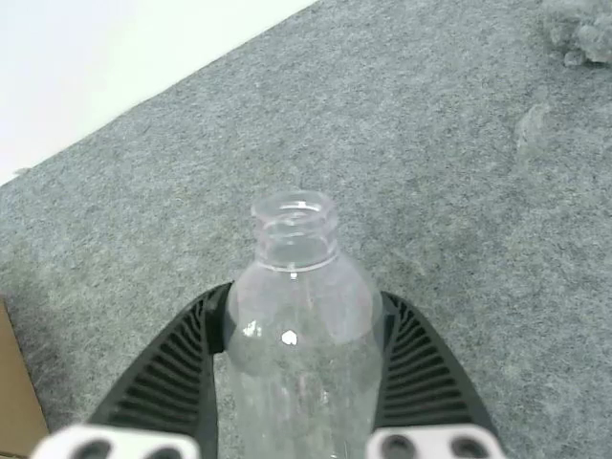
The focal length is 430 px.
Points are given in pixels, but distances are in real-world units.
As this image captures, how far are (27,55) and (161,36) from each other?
118mm

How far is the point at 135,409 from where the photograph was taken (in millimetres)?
85

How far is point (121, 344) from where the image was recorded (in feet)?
0.913

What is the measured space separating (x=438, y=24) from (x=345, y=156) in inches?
6.01

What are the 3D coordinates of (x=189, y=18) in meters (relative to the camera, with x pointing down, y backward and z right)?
(-0.199, -0.406, -0.117)

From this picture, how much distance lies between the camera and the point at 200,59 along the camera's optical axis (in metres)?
0.427

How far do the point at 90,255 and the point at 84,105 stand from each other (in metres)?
0.173

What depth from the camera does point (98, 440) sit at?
74 millimetres

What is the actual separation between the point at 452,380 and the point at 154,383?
0.206 feet

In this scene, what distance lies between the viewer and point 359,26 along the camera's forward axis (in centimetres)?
39.0

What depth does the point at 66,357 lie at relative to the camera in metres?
0.287

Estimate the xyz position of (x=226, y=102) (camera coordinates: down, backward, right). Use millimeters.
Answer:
(-113, -382, -78)

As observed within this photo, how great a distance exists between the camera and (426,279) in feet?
0.814

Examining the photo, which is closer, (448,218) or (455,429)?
(455,429)

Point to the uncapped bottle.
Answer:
[295,225]

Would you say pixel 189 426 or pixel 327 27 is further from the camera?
pixel 327 27

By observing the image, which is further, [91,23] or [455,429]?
[91,23]

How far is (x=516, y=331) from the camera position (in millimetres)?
220
